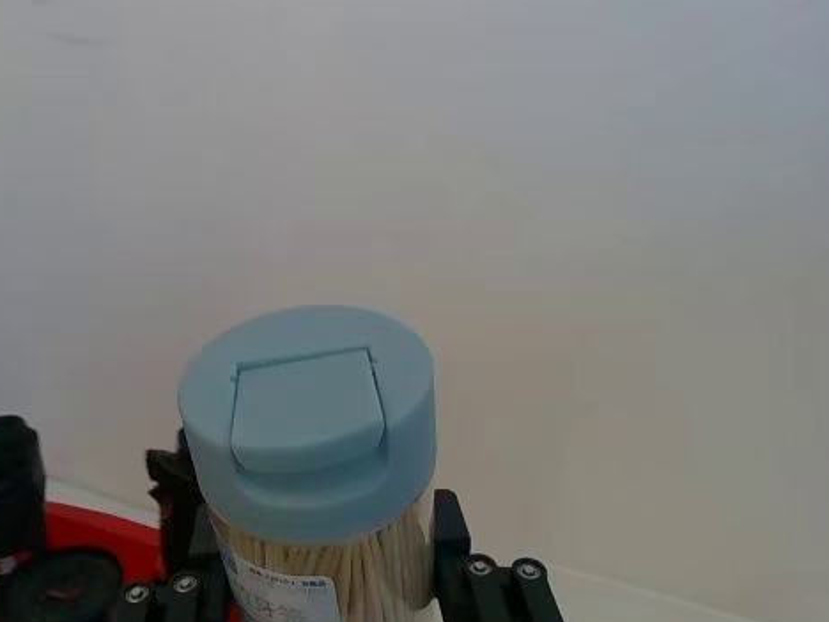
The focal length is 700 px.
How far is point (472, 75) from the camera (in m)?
0.377
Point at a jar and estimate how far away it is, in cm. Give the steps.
Pixel: (305, 403)
Edges: (204, 497), (429, 479)
Span in the image = √((429 − 204)² + (497 − 479)²) = 226 px
True span ≈ 4.1 cm
Distance from the camera = focal length × true span ÷ span in the image = 700 × 4.1 ÷ 226 = 12.7 cm
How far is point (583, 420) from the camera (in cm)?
41.1
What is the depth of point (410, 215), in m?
0.413
